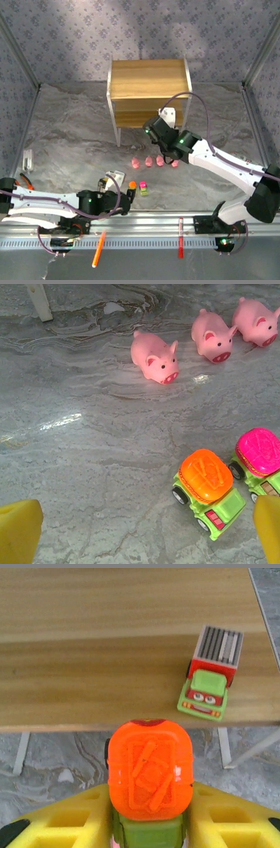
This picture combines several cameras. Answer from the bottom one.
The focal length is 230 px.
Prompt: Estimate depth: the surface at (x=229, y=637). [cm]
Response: Approx. 13.7 centimetres

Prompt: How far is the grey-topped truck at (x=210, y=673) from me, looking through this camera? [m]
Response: Approx. 0.135 metres

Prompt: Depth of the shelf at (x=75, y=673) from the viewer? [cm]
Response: Approx. 17.8 centimetres

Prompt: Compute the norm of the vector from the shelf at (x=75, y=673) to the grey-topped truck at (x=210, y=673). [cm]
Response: Approx. 10.2 centimetres

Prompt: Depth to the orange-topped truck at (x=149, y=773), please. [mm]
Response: Approx. 67 millimetres

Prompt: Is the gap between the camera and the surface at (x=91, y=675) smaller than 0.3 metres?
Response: Yes

